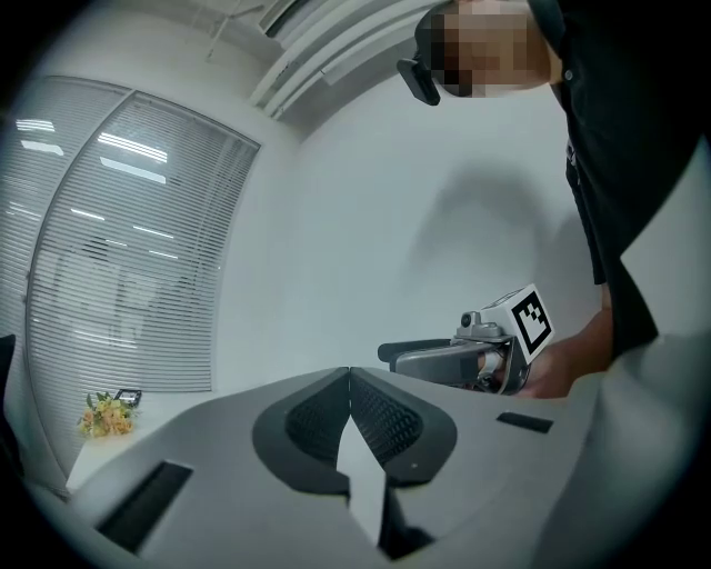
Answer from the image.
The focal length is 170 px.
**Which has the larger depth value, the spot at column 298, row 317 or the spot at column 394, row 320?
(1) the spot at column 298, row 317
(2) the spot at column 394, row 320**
1

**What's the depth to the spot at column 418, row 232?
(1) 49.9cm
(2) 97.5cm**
1

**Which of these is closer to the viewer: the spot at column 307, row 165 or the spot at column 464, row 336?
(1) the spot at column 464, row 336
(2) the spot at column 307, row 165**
1

